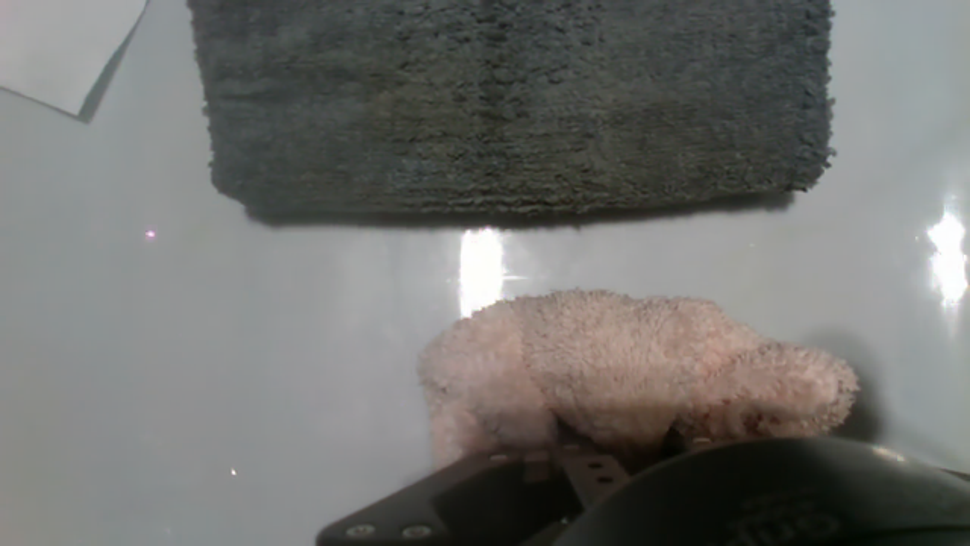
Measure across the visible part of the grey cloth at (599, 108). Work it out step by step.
Physical size: about 18.4 cm
Endpoints: (208, 108), (828, 108)
Size in the image = 828 - 208 = 620 px
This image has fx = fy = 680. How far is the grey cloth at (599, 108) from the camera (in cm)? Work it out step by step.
Distance = focal length * physical size / size in the image = 680 * 18.4 / 620 = 20.2 cm
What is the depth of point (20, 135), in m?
0.243
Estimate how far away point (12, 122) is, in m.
0.243
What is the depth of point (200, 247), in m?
0.239
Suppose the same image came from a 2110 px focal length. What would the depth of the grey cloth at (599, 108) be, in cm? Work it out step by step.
Distance = focal length * physical size / size in the image = 2110 * 18.4 / 620 = 62.6 cm
